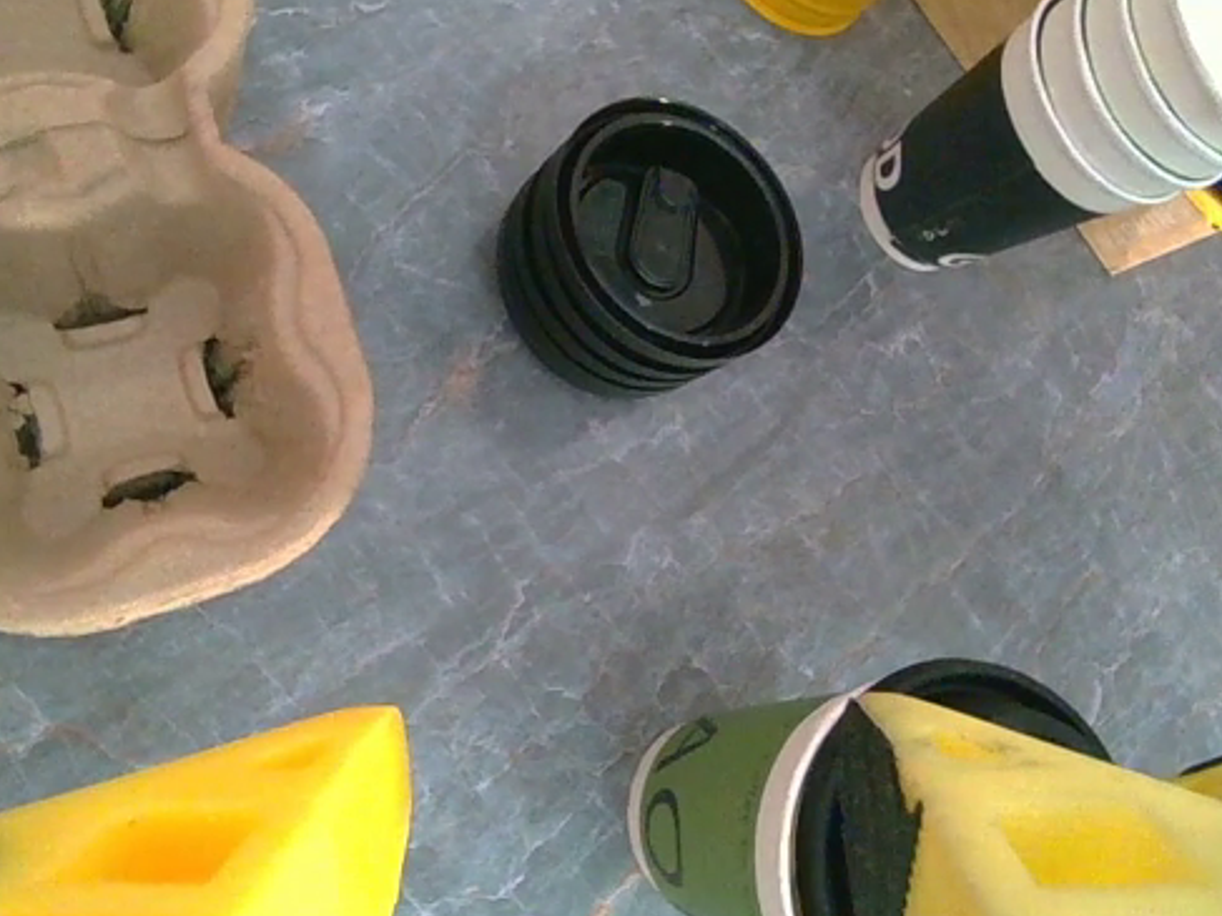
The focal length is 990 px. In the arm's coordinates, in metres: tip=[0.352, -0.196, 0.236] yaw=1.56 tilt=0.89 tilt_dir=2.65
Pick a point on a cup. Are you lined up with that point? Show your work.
Cup: pixel (733, 834)
Where the gripper would land if lowered straight down: (250, 721)
Error right in the picture ≈ 0.108 m
Error up in the picture ≈ -0.029 m
Picture right, in the arm's axes = (cos(yaw), sin(yaw)) = (cos(1.56), sin(1.56)) = (0.011, 1.000)
Picture up, in the arm's axes = (-sin(yaw), cos(yaw)) = (-1.000, 0.011)
Move = error right · picture right + error up · picture up = 0.108 · (0.011, 1.000) + (-0.029) · (-1.000, 0.011) = (0.030, 0.108) m
Goal = tip + move = (0.352, -0.196) + (0.030, 0.108) = (0.382, -0.088) m
Distance to move = √(0.030² + 0.108²) = 0.112 m
Lined up (within 0.02 m)? 0.112 ≥ 0.02, so no
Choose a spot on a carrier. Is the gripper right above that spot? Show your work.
Carrier: pixel (94, 382)
Where the gripper would land if lowered straight down: (250, 721)
Error right in the picture ≈ -0.052 m
Error up in the picture ≈ 0.082 m
Picture right, in the arm's axes = (cos(yaw), sin(yaw)) = (cos(1.56), sin(1.56)) = (0.011, 1.000)
Picture up, in the arm's axes = (-sin(yaw), cos(yaw)) = (-1.000, 0.011)
Move = error right · picture right + error up · picture up = -0.052 · (0.011, 1.000) + 0.082 · (-1.000, 0.011) = (-0.083, -0.051) m
Goal = tip + move = (0.352, -0.196) + (-0.083, -0.051) = (0.269, -0.247) m
Distance to move = √((-0.083)² + (-0.051)²) = 0.097 m
Lined up (within 0.02 m)? 0.097 ≥ 0.02, so no
